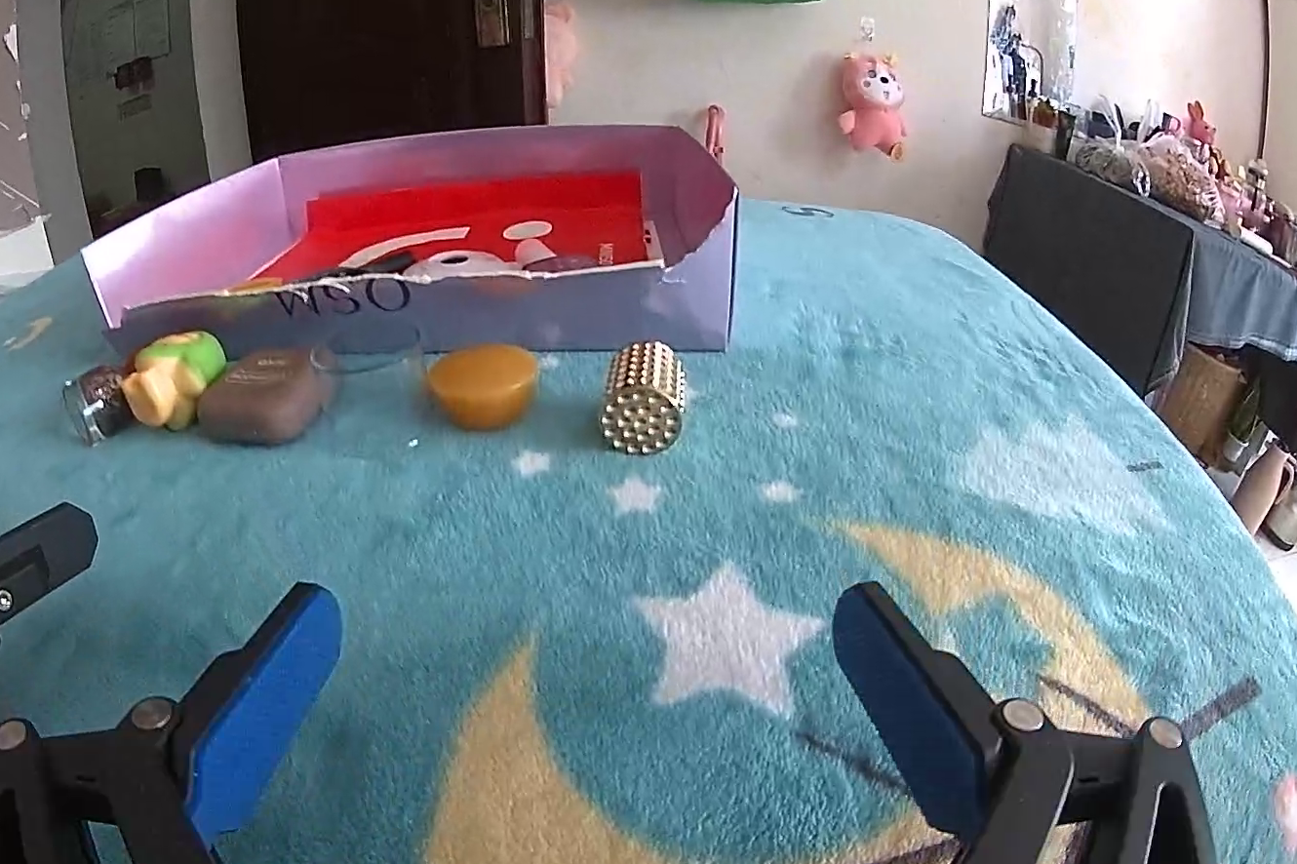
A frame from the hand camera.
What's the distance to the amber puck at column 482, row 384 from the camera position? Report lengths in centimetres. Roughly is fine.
19
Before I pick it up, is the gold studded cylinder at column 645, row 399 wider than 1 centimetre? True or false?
True
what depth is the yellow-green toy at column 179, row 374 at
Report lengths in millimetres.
188
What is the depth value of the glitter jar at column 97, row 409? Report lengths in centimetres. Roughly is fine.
19
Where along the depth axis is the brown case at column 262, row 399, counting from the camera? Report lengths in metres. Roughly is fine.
0.18
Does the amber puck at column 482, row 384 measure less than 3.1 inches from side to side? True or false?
True
